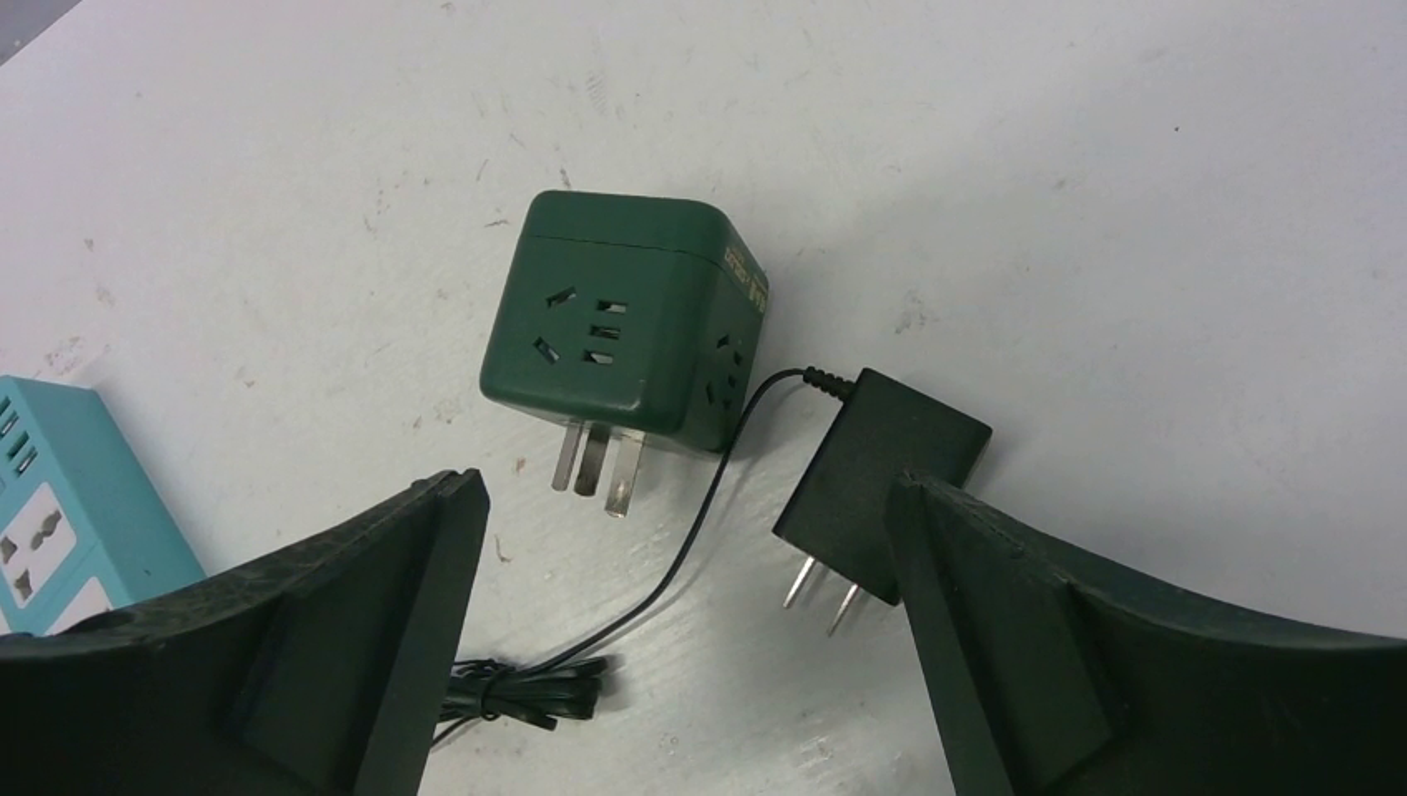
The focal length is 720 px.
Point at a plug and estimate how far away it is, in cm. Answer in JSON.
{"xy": [632, 305], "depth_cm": 17.0}
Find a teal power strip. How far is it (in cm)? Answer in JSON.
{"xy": [95, 551], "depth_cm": 24.9}
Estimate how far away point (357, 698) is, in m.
0.095
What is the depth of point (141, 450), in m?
0.296
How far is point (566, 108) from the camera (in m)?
0.264
